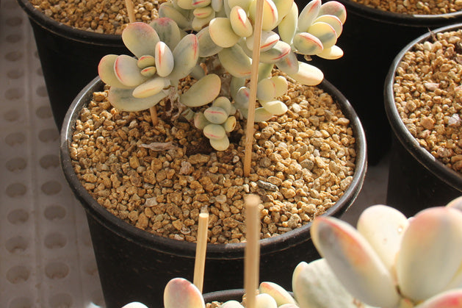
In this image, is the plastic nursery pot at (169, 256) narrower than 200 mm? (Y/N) Y.
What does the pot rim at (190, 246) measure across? 133 mm or so.
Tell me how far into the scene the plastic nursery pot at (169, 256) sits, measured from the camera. Depth: 520 mm.
